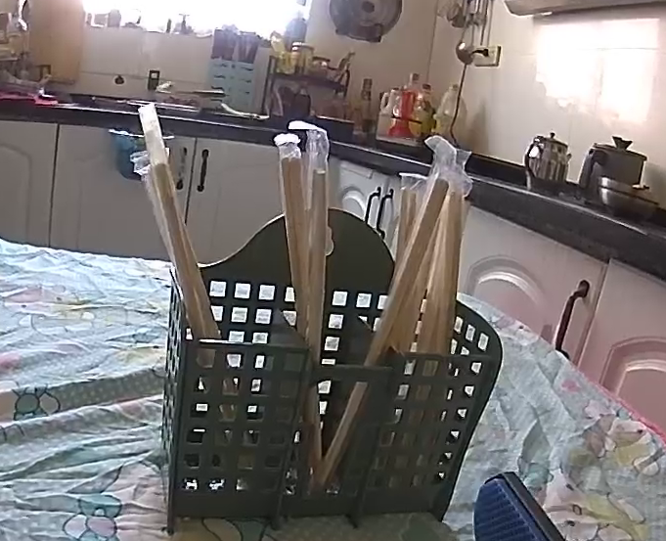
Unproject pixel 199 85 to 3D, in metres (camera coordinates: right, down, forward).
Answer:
(-0.481, -0.707, 2.175)

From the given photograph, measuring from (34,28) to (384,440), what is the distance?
2.130 m

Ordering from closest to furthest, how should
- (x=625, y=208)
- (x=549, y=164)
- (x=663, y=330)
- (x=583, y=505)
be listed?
(x=583, y=505)
(x=663, y=330)
(x=625, y=208)
(x=549, y=164)

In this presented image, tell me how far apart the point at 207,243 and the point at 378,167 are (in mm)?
615

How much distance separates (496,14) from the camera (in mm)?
1980

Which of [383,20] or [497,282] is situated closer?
[497,282]

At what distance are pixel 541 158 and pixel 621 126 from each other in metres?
0.286

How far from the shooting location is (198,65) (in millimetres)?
2161

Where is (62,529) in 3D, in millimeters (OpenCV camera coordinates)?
(-132, 129, 258)

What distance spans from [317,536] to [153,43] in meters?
2.162

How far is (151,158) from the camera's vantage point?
0.239m

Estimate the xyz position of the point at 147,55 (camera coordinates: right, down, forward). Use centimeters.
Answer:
(-66.9, -82.6, 210.4)

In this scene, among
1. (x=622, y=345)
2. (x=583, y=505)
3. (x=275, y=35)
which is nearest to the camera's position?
(x=583, y=505)

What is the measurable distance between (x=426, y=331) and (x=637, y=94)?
4.337ft

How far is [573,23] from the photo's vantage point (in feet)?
5.226

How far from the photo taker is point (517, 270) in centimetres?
95.6

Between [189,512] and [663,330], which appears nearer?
[189,512]

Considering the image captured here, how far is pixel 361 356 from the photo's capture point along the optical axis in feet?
1.110

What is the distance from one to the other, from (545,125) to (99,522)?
1735 mm

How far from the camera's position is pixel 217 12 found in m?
2.193

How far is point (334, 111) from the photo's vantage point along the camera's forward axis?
7.352 ft

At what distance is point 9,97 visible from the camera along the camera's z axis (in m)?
1.501

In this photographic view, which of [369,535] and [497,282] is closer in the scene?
[369,535]
